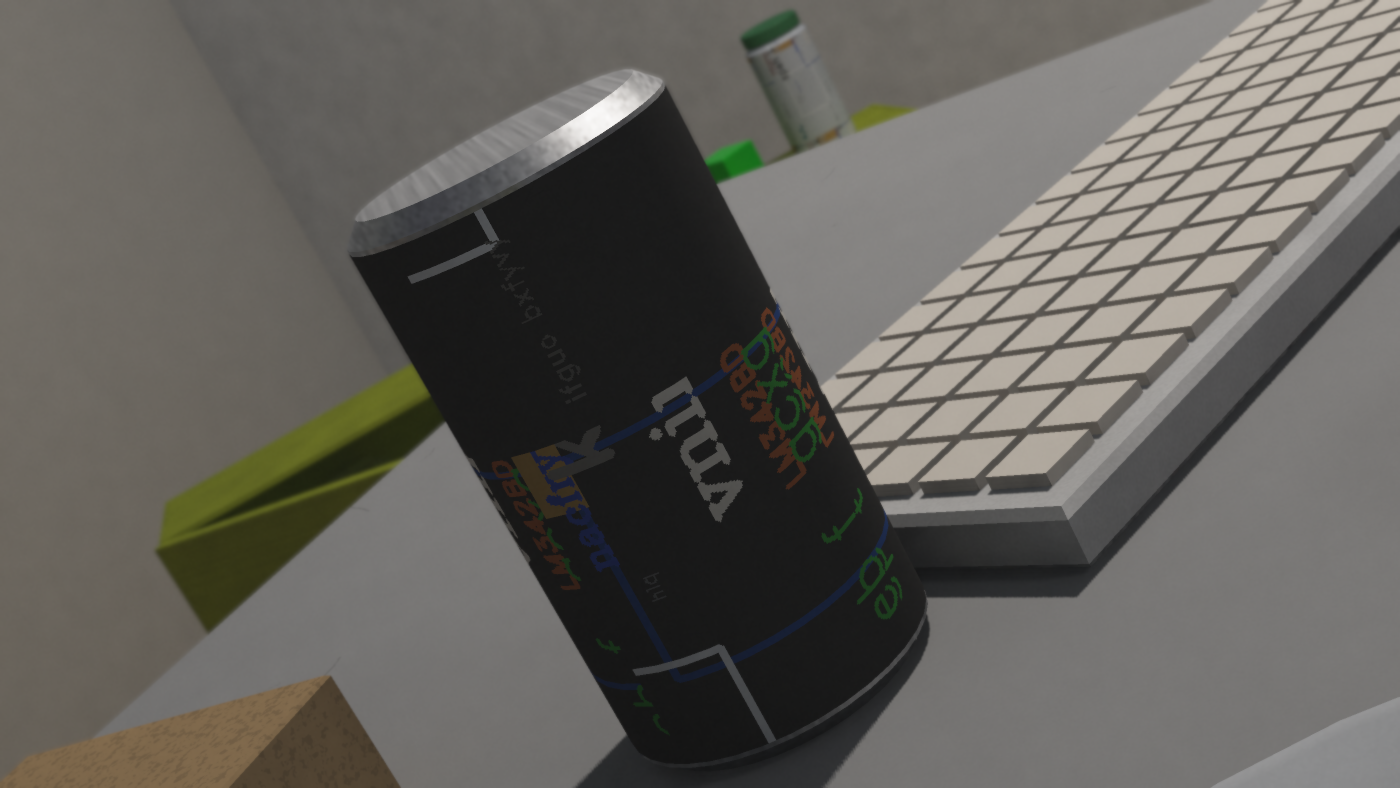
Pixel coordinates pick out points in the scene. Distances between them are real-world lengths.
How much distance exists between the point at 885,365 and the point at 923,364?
1.6 centimetres

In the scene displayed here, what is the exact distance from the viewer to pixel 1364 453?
355 millimetres

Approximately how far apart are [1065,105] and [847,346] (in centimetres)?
18.7

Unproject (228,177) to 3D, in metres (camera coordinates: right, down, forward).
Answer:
(-0.954, -0.438, 3.879)

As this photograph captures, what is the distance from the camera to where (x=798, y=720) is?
0.353 meters

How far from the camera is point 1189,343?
1.327 ft

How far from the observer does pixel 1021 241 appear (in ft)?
1.696

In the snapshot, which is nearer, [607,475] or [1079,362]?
[607,475]

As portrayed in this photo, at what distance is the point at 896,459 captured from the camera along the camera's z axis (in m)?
0.417

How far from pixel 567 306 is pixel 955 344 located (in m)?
0.164

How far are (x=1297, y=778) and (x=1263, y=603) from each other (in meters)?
0.089

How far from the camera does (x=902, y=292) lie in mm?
590

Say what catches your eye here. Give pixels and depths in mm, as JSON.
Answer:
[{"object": "keyboard", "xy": [1135, 298], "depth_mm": 436}]

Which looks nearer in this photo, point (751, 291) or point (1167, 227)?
point (751, 291)

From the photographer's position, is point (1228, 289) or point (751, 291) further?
point (1228, 289)

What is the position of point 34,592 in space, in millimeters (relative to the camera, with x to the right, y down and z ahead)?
(-1155, 344, 3328)

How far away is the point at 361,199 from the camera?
3.887 meters

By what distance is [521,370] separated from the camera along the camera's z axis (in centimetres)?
33.3
